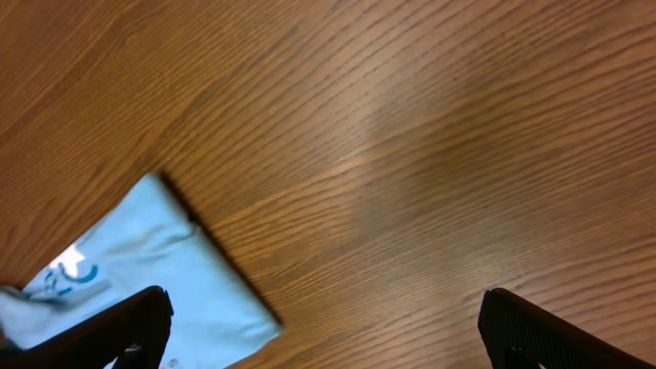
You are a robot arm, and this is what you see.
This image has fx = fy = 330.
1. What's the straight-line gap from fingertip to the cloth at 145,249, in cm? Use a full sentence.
From the end effector fingertips to the cloth at 145,249 it is 34.0 cm.
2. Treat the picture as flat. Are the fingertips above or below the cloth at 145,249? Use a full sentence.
In the picture, the fingertips are below the cloth at 145,249.
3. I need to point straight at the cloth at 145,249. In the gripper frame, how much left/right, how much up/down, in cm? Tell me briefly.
You'd move 20.2 cm to the left and 14.8 cm down.
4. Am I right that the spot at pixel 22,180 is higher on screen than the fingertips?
Yes.
